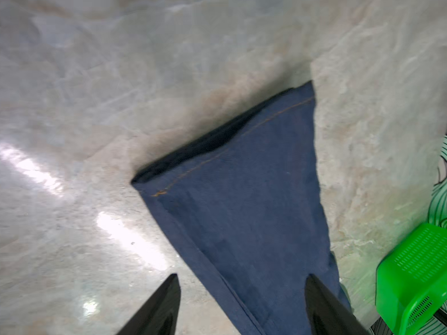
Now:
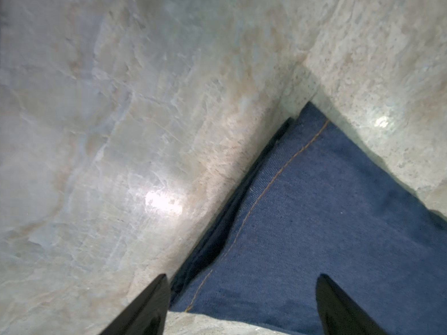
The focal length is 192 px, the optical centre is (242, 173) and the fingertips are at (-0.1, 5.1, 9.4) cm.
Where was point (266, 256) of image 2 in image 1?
[235, 181]
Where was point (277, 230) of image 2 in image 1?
[251, 162]
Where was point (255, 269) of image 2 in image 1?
[222, 190]
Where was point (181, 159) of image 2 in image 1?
[225, 63]
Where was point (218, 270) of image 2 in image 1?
[199, 171]
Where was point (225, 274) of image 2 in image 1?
[201, 179]
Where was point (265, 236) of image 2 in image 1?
[243, 162]
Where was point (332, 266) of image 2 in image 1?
[264, 217]
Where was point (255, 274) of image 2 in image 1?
[219, 194]
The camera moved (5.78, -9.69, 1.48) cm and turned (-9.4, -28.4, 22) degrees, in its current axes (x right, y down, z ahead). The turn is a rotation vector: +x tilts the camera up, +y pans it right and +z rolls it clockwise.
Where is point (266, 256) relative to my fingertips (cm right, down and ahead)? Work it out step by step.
Same point in image 1: (235, 181)
Lens distortion: small
Corrected for the turn = (235, 181) rotated by (9.4, 28.4, -22) degrees = (332, 131)
Disparity in y = 131 - 256 = -125 px
Pixels from centre = 131 - 173 = -42 px
Depth = (focal length * move down - pixels from centre * move ahead) / disparity = (192 * (-9.69) - (-42) * 1.48) / (-125) = (-1860.48 - (-62.16)) / (-125) = -1798.32 / (-125) = 14.4 cm
Right of the camera: about 1.8 cm
Down from the camera: about 5.8 cm
From the fingertips = (right, down, depth) - fingertips = (1.8, 5.8, 14.4) - (-0.1, 5.1, 9.4) = (1.9, 0.7, 5.0) cm
Between the fingers? no
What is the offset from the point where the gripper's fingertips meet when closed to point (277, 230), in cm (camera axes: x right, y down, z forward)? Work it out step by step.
Same point in image 1: (251, 162)
Lens distortion: small
Corrected for the turn = (251, 162) rotated by (9.4, 28.4, -22) degrees = (344, 102)
Disparity in y = 102 - 230 = -128 px
Pixels from centre = 102 - 173 = -71 px
Depth = (focal length * move down - pixels from centre * move ahead) / disparity = (192 * (-9.69) - (-71) * 1.48) / (-128) = (-1860.48 - (-105.08)) / (-128) = -1755.4 / (-128) = 13.7 cm
Right of the camera: about 2.5 cm
Down from the camera: about 3.9 cm
From the fingertips = (right, down, depth) - fingertips = (2.5, 3.9, 13.7) - (-0.1, 5.1, 9.4) = (2.6, -1.2, 4.3) cm
Between the fingers? no
